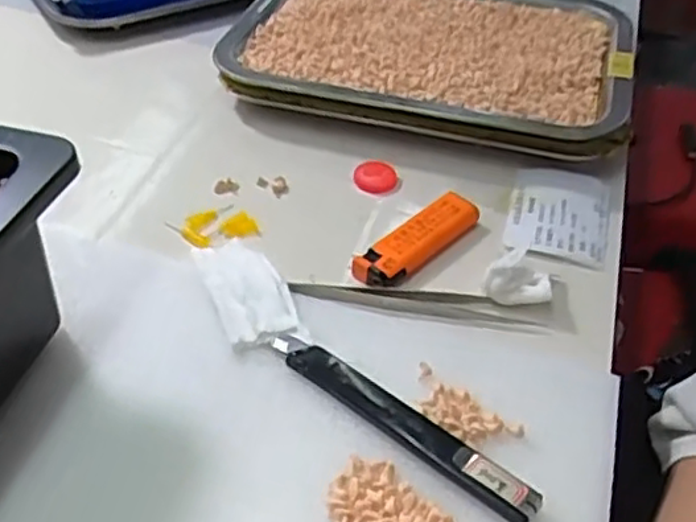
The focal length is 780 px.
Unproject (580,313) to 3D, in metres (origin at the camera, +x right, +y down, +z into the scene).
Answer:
(0.116, 0.026, 0.390)

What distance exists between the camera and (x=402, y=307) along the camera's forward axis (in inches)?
15.12

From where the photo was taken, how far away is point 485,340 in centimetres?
37.3

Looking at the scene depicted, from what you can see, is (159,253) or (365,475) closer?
(365,475)

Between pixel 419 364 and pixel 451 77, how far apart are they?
0.215 m

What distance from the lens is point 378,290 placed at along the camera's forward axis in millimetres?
389

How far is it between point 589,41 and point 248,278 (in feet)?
1.000

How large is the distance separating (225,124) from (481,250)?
0.183 metres

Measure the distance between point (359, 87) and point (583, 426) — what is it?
25.0 cm

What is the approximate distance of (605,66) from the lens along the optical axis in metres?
0.510

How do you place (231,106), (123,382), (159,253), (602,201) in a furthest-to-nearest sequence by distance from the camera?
(231,106), (602,201), (159,253), (123,382)

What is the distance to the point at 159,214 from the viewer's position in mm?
430

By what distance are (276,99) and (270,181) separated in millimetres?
59

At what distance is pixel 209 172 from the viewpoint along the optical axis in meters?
0.459

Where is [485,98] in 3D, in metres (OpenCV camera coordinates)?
(0.084, -0.100, 0.477)

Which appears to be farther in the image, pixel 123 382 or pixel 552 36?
pixel 552 36

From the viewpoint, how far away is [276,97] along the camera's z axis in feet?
1.565

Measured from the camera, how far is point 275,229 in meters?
0.429

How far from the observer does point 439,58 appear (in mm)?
510

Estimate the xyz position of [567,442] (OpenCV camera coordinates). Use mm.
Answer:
(93, 76, 331)

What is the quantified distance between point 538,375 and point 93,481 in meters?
0.196

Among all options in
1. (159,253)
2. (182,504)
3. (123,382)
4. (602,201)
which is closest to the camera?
(182,504)

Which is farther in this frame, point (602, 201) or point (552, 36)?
point (552, 36)
